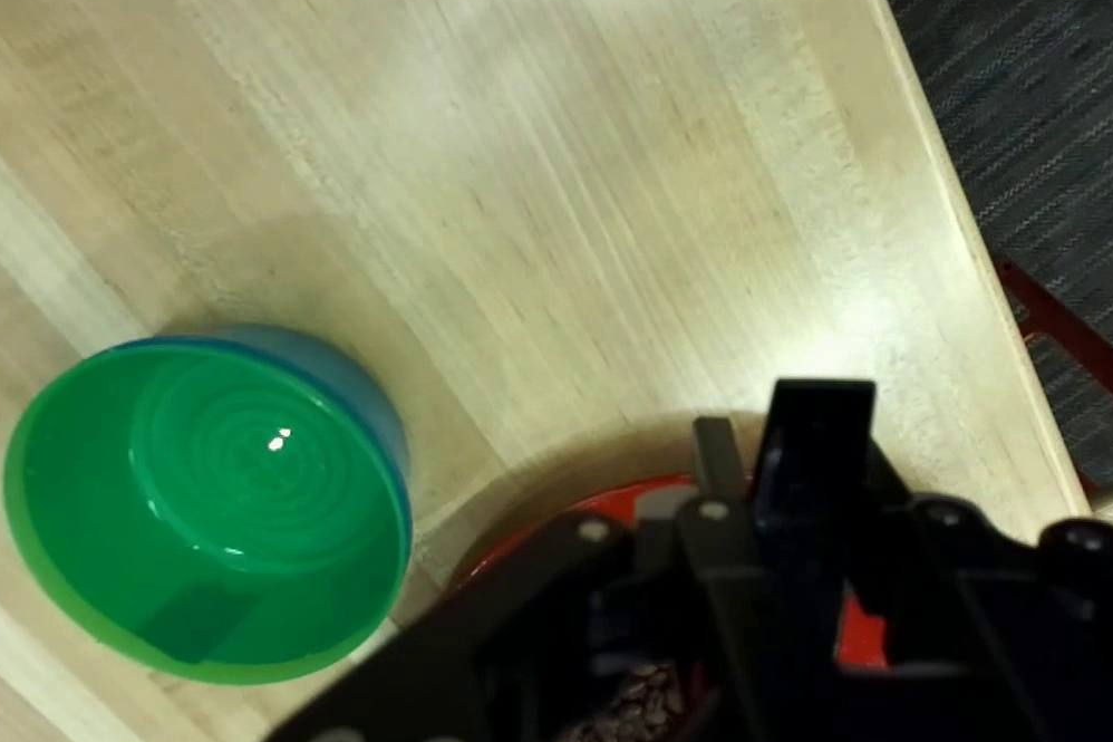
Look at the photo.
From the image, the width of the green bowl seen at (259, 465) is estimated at 12.2 cm.
